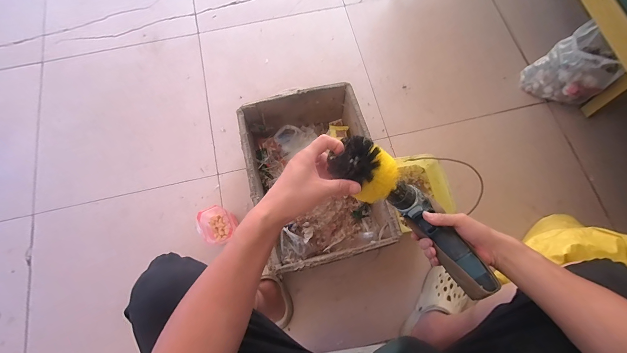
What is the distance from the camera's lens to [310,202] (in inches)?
13.48

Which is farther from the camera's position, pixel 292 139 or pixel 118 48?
pixel 118 48

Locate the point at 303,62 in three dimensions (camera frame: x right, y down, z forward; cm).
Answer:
(-3.8, -42.8, 100.2)

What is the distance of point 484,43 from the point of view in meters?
1.018

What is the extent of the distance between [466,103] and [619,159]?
1.665ft

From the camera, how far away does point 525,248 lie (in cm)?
41.0

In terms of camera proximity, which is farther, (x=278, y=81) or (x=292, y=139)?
(x=278, y=81)

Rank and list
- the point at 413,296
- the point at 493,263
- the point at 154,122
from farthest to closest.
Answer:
1. the point at 154,122
2. the point at 413,296
3. the point at 493,263

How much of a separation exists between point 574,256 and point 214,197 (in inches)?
35.41

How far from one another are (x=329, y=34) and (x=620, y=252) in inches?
40.22

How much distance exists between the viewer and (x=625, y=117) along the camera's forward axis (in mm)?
821

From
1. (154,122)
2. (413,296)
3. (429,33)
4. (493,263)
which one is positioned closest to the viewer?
(493,263)

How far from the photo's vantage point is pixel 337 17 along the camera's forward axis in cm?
104.7

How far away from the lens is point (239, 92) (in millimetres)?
973

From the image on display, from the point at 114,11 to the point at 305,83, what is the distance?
0.843 metres

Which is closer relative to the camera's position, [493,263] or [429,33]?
[493,263]

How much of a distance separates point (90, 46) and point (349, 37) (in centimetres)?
98.1

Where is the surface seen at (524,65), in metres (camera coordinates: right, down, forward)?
(0.761, -0.398, 0.962)

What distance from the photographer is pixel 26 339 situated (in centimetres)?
73.6

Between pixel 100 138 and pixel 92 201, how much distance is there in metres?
0.218

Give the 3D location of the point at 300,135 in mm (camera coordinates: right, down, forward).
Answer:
(-39, -120, 791)

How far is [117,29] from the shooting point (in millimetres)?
1037

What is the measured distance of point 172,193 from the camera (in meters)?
0.866
